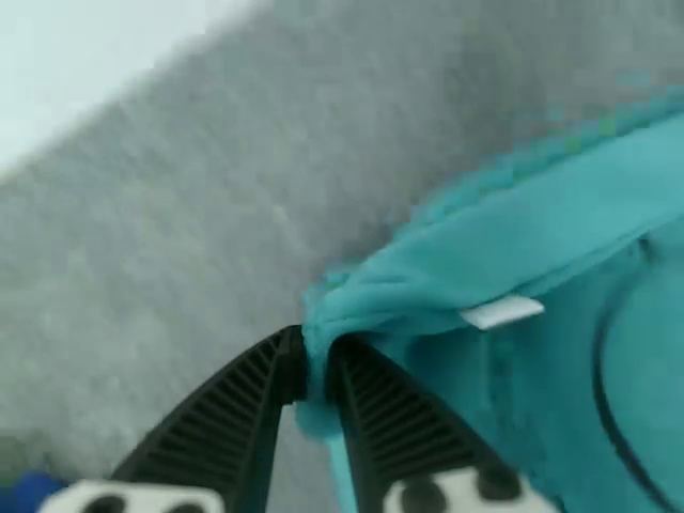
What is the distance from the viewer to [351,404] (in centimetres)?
10.2

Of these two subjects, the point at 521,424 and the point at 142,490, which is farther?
the point at 521,424

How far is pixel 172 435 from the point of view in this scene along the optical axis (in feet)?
0.293

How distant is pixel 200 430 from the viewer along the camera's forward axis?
3.59 inches

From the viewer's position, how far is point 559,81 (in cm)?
16.8

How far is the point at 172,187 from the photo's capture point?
0.672 ft

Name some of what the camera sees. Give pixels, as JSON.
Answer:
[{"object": "small white label", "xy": [501, 312]}]

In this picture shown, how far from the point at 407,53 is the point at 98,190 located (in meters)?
0.146

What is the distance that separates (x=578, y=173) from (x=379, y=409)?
0.295 ft

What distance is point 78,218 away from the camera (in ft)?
0.706

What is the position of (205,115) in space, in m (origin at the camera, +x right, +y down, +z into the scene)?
(-0.058, -0.061, 0.210)

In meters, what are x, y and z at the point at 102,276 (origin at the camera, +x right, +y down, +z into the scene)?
(-0.100, 0.008, 0.203)

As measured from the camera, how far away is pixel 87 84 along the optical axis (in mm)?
223

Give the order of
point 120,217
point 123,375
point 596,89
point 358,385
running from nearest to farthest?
point 358,385, point 596,89, point 123,375, point 120,217

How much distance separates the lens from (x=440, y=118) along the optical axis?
0.583 ft

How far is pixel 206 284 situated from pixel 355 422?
109 mm

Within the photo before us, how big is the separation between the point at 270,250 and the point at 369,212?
0.132 feet

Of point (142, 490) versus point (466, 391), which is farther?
point (466, 391)
